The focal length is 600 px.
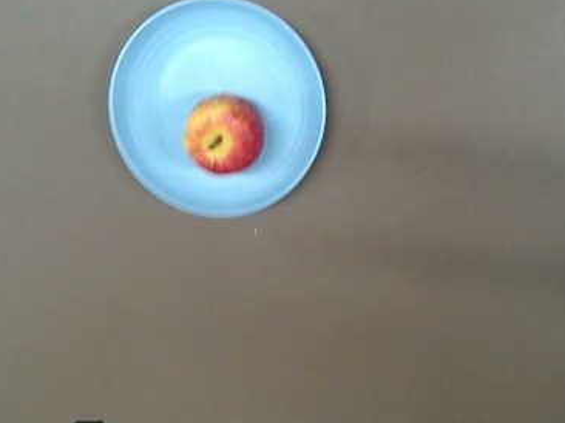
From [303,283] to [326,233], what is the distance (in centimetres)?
5.9

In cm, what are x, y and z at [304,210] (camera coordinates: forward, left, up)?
(60.6, -2.3, 0.0)

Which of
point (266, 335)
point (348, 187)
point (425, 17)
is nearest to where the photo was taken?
point (425, 17)

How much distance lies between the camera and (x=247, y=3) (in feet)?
1.764

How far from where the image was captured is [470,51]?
0.561m

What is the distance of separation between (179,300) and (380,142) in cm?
26.5

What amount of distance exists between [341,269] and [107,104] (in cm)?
28.3

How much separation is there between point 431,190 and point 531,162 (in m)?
0.103

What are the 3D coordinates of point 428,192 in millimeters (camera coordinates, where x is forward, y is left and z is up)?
(596, -147, 19)

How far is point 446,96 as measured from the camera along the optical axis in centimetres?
57.2

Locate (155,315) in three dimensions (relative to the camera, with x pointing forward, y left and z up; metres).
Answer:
(0.641, 0.134, -0.111)

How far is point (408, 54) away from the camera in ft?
1.852

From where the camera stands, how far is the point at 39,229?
623mm

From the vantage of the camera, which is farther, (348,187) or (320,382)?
(320,382)

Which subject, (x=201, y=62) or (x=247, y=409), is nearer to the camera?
(x=201, y=62)

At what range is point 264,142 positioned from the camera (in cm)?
58.0

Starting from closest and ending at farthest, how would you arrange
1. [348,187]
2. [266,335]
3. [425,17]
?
[425,17] < [348,187] < [266,335]

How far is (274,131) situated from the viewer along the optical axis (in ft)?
1.892

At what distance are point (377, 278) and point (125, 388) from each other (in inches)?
11.91

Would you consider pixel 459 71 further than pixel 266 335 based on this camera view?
No

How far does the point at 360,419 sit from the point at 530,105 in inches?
15.00

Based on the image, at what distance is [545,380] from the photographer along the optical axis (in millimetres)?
640

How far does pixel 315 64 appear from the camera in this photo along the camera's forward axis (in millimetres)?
545
